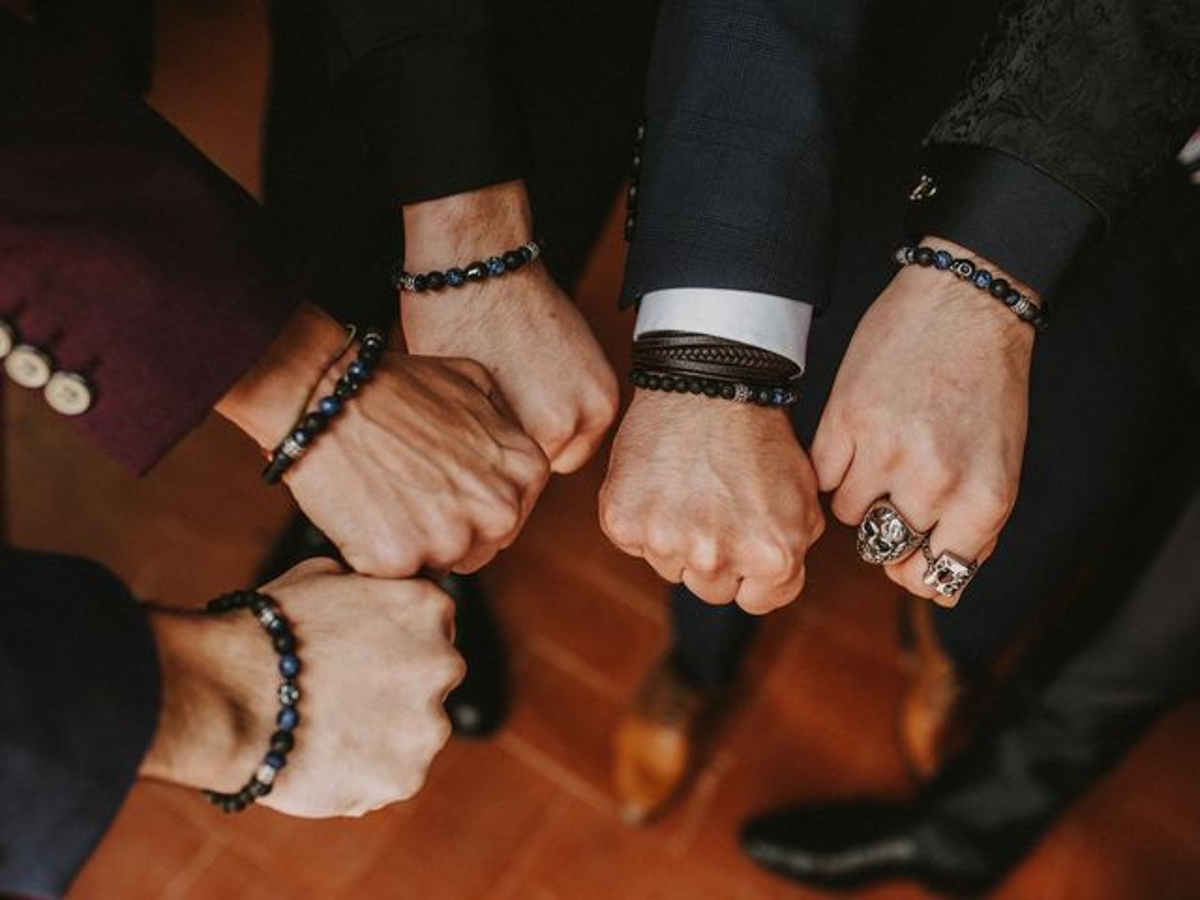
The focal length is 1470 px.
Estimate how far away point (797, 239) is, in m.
0.59
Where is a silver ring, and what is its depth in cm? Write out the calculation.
Pixel: (885, 535)
Endpoints: (870, 505), (899, 561)
Span in pixels = √((899 − 870)² + (561 − 505)²) = 63 px
Physical span ≈ 2.5 cm
Distance from the camera = focal length × physical span ÷ span in pixels = 1470 × 2.5 ÷ 63 = 58.3 cm
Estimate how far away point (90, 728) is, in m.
0.48
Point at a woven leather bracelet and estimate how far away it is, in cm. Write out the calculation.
Pixel: (713, 359)
Endpoints: (634, 345), (799, 372)
Span in pixels = √((799 − 634)² + (372 − 345)²) = 167 px
Physical span ≈ 6.7 cm
Distance from the camera = focal length × physical span ÷ span in pixels = 1470 × 6.7 ÷ 167 = 59.0 cm
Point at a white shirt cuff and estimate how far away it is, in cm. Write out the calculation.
Pixel: (730, 317)
Endpoints: (640, 306), (807, 329)
Span in pixels = √((807 − 640)² + (329 − 306)²) = 169 px
Physical span ≈ 6.8 cm
Distance from the camera = focal length × physical span ÷ span in pixels = 1470 × 6.8 ÷ 169 = 59.1 cm
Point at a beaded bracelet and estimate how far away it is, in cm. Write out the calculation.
Pixel: (285, 696)
Endpoints: (263, 795), (269, 597)
Span in pixels = √((269 − 263)² + (795 − 597)²) = 198 px
Physical span ≈ 7.1 cm
Distance from the camera = focal length × physical span ÷ span in pixels = 1470 × 7.1 ÷ 198 = 52.7 cm
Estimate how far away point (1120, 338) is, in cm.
68.3
